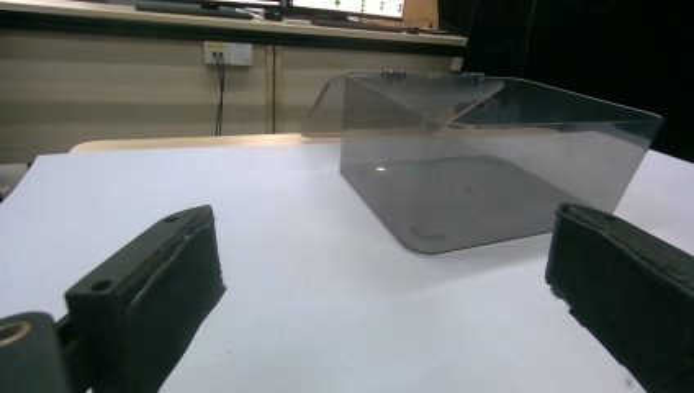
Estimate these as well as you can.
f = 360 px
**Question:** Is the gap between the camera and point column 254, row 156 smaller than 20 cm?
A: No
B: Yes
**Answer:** A

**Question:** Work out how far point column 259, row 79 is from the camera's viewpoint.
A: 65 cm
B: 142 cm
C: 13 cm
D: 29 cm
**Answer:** B

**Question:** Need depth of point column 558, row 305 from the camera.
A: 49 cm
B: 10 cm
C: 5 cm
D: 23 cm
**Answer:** D

